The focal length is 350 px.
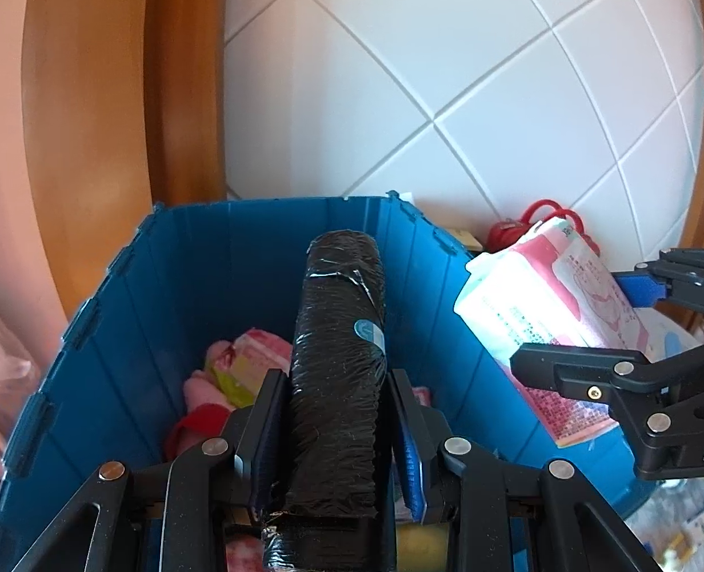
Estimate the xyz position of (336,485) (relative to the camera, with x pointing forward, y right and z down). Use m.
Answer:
(0.081, -0.004, 0.052)

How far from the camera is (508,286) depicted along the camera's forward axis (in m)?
0.118

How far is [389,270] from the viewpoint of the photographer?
1.896 feet

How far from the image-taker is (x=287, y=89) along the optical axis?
2.014 feet

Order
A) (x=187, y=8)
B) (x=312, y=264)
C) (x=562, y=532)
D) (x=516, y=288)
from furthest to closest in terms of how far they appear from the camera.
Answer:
1. (x=187, y=8)
2. (x=312, y=264)
3. (x=516, y=288)
4. (x=562, y=532)

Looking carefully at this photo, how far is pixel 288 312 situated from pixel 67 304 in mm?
530

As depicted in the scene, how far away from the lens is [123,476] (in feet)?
0.197

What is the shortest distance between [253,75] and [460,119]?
0.444 m

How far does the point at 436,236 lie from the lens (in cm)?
43.4

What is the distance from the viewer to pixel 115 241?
56.0cm

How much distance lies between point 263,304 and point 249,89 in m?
0.428

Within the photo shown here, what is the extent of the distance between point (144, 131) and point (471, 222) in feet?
2.363

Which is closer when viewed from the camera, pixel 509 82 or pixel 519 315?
pixel 519 315

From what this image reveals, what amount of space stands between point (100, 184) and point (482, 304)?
2.161 feet

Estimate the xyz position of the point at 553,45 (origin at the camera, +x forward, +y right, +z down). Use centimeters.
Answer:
(59.5, 49.3, -57.5)

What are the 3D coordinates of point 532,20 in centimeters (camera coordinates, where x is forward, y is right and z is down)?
(56.4, 43.1, -61.5)

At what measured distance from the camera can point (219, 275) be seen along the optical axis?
576mm

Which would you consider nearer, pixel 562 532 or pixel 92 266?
pixel 562 532

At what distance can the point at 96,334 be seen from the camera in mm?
234

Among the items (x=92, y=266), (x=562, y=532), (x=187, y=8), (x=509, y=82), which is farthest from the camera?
(x=509, y=82)

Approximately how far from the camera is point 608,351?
0.313 ft

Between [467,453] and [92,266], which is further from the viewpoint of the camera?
[92,266]

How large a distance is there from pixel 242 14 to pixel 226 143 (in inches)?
11.16
